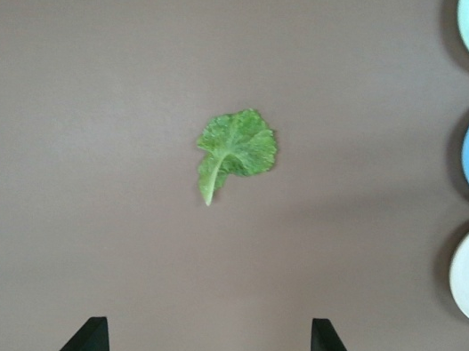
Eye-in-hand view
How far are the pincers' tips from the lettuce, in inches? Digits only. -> 17.6
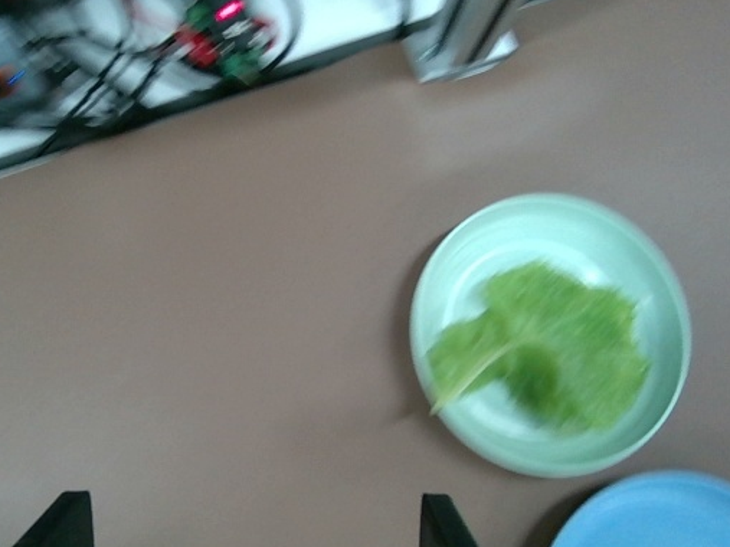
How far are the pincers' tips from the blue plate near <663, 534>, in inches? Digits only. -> 14.3
